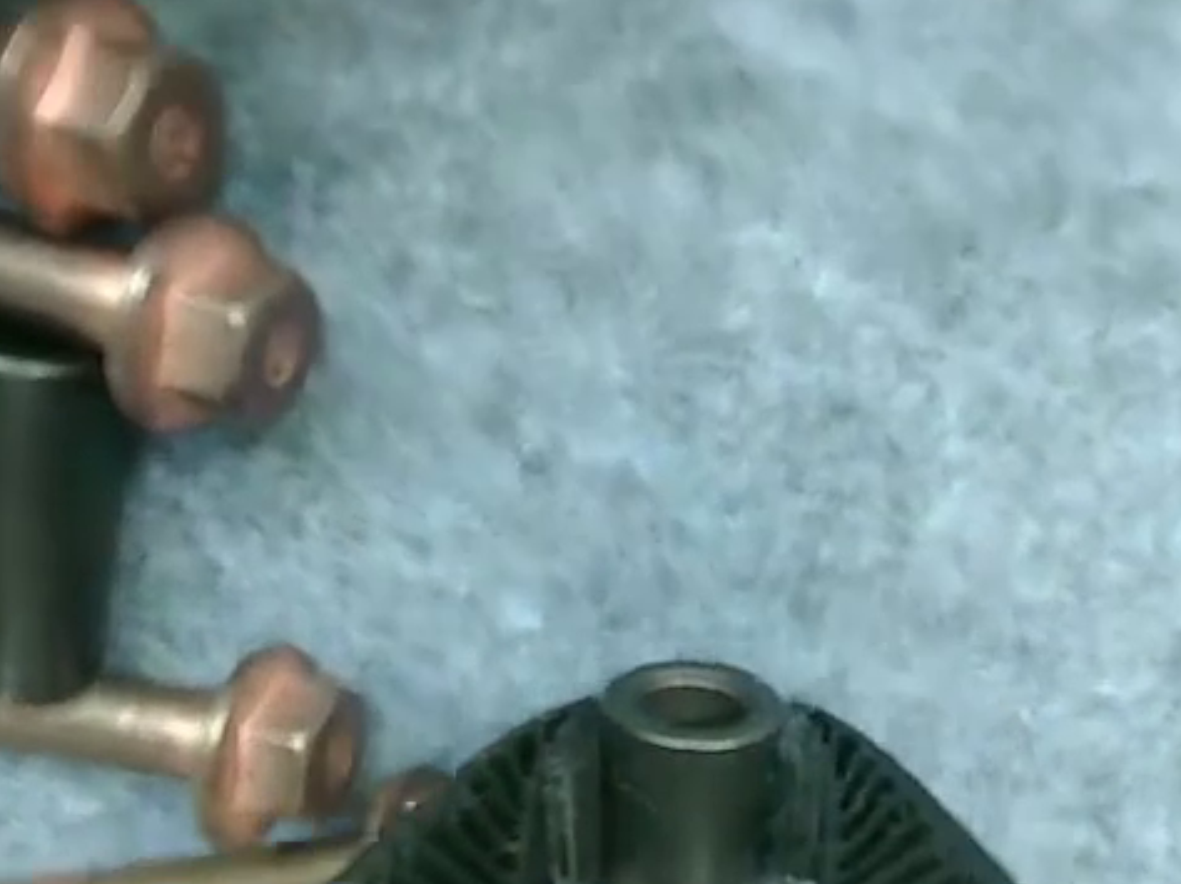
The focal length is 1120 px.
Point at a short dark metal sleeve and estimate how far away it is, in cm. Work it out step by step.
Position in the image: (691, 733)
Edge pixels: (603, 846), (762, 852)
Size in the image = √((762 − 603)² + (852 − 846)²) = 159 px
Real size ≈ 1.6 cm
Distance = focal length × real size / size in the image = 1120 × 1.6 / 159 = 11.3 cm
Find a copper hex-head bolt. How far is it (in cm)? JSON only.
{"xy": [98, 123], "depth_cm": 8.7}
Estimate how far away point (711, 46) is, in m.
0.097
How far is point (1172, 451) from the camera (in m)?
0.107
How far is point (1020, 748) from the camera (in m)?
0.119
